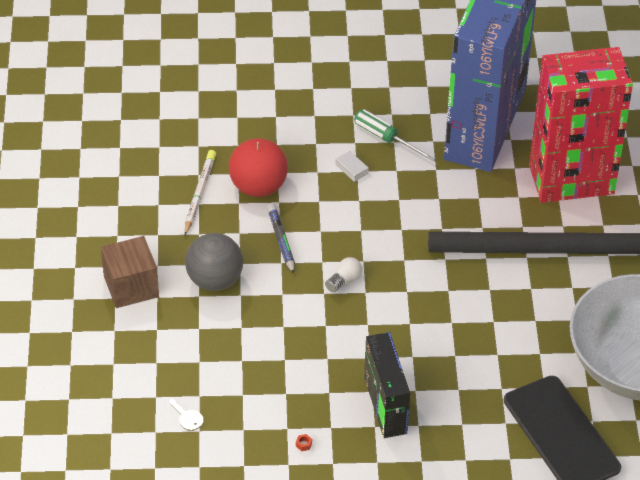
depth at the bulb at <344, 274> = 2.48 meters
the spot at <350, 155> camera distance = 2.62 meters
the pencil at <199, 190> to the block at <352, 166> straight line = 0.19 meters
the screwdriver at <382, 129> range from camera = 2.64 meters
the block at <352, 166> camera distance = 2.60 meters
